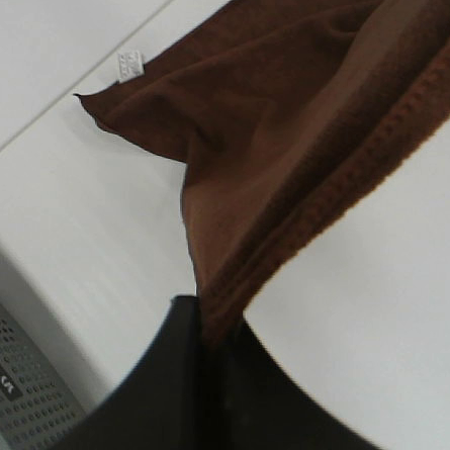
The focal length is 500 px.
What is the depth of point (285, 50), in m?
0.470
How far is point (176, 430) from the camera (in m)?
0.066
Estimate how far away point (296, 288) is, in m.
0.446
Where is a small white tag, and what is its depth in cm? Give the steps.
Location: (128, 64)
Edge pixels: (118, 67), (144, 67)
Size in pixels = 144 - 118 = 26 px
Actual size: about 2.8 cm
Distance = focal length * actual size / size in pixels = 500 * 2.8 / 26 = 53.8 cm
